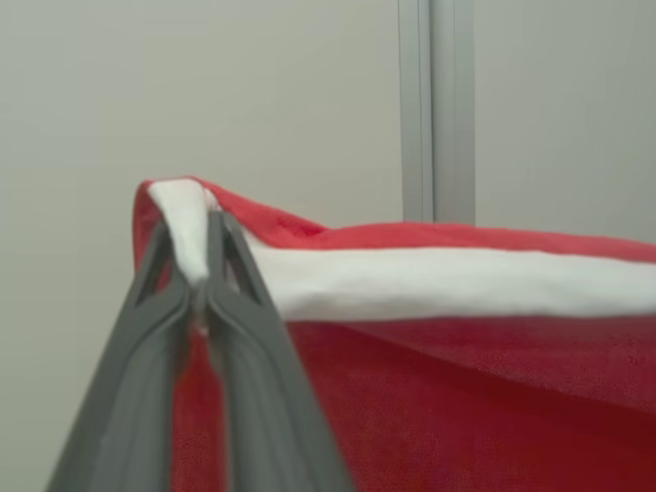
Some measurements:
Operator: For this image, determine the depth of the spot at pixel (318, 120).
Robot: 0.463 meters
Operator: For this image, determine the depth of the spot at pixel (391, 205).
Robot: 0.488 meters
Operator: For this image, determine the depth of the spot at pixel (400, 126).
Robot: 0.483 meters
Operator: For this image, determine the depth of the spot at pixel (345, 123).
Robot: 0.470 meters
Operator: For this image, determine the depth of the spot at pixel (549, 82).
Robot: 0.517 meters
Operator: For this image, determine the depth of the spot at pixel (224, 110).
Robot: 0.440 meters
